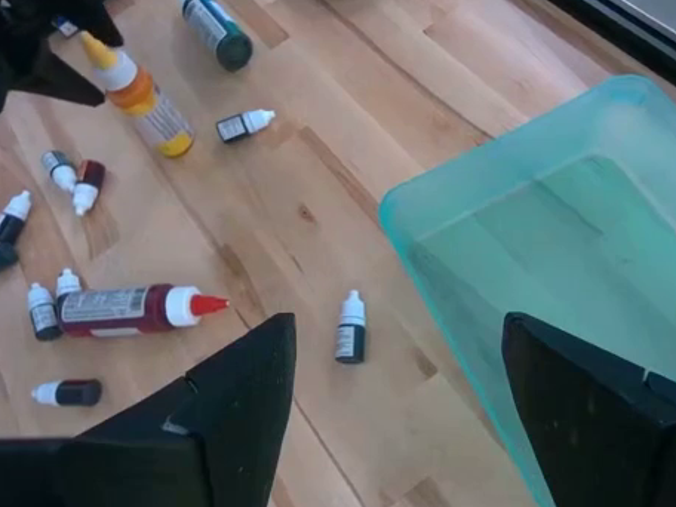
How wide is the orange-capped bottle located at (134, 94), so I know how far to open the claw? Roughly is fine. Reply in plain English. 3 centimetres wide.
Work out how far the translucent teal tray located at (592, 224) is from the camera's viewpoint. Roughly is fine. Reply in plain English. About 33 centimetres from the camera.
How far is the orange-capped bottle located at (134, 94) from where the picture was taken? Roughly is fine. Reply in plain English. Around 35 centimetres.
